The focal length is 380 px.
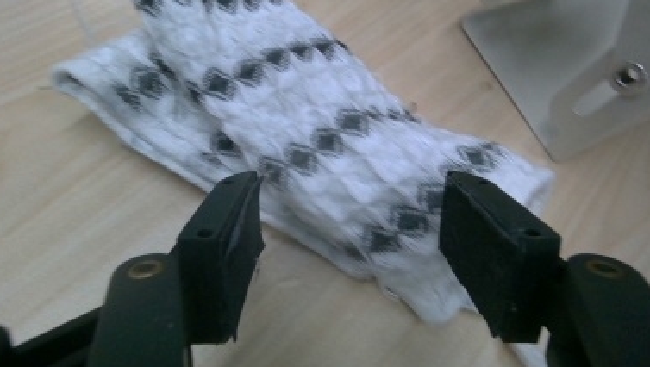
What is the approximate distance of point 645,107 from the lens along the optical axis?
129mm

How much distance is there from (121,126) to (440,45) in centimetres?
14.6

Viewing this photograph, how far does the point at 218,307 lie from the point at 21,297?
0.091 metres

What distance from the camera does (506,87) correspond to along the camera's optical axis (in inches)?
6.99

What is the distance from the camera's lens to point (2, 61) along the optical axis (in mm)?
142

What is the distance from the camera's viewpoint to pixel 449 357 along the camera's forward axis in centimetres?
12.9

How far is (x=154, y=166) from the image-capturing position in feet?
0.434

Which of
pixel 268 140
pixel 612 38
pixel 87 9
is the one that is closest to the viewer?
pixel 268 140

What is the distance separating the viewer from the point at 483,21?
19.2 centimetres

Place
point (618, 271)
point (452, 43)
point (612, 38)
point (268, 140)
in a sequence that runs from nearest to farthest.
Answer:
1. point (618, 271)
2. point (268, 140)
3. point (452, 43)
4. point (612, 38)

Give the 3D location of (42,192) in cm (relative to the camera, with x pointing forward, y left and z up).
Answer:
(12.7, 9.8, -0.3)

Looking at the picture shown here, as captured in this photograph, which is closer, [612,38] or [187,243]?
[187,243]

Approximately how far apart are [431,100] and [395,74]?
2.0 centimetres

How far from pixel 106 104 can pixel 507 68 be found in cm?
17.6

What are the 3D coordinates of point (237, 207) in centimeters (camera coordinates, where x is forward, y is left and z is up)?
(7.9, 1.9, -0.5)

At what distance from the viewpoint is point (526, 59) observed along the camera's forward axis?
0.613 feet

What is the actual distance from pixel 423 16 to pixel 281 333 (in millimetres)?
162

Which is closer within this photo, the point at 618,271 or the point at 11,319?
the point at 618,271

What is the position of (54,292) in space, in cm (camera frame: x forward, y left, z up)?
(11.7, 8.6, -3.5)

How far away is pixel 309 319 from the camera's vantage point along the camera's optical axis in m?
0.127

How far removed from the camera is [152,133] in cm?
12.4

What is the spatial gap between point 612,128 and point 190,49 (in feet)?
0.505

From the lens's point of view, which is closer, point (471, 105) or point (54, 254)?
point (54, 254)
